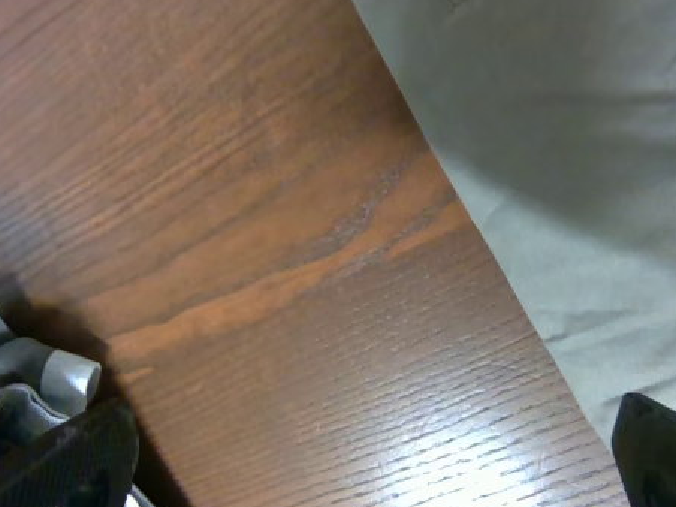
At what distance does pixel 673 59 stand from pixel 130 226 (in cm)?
24.7

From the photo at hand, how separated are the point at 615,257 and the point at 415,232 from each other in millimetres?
77

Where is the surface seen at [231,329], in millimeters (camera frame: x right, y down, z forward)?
(-51, 37, 238)

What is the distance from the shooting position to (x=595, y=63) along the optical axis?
164 mm

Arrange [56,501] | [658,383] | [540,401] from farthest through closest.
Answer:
[540,401]
[658,383]
[56,501]

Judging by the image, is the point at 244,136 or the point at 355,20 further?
the point at 244,136

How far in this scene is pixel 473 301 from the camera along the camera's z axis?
0.640 ft

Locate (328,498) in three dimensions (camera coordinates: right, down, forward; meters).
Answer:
(-0.004, 0.113, 0.222)

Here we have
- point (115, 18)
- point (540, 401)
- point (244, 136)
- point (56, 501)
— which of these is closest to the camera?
point (56, 501)

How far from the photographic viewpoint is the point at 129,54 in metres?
0.25

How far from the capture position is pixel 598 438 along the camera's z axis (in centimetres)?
17.9

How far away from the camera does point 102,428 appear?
0.09 m

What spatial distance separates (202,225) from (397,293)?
0.336 feet

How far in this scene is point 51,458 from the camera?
0.08 m

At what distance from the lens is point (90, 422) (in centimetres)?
8.8

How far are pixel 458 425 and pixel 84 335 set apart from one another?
20.4 cm

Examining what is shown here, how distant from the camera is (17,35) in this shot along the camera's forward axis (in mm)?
280

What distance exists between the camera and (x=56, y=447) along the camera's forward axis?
0.08 meters

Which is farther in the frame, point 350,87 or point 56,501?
point 350,87

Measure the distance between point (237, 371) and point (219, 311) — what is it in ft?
0.10

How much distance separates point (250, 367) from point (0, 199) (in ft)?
0.60

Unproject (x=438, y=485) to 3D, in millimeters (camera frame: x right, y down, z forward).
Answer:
(43, 99, 203)

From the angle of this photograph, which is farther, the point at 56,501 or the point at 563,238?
the point at 563,238
